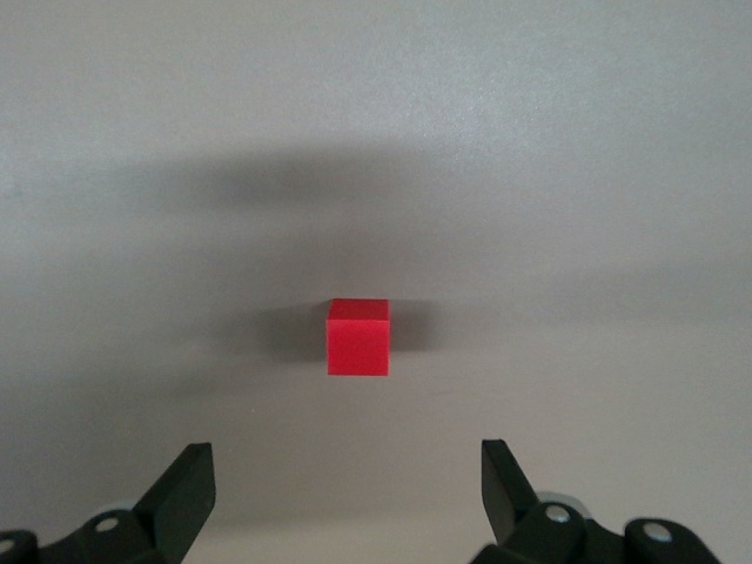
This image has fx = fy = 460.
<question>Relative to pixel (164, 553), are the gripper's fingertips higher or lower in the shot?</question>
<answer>higher</answer>
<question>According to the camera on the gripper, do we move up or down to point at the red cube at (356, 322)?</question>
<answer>up</answer>
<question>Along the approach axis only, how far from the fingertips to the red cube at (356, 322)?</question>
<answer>~9.5 cm</answer>
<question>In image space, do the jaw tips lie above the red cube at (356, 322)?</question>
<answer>no</answer>
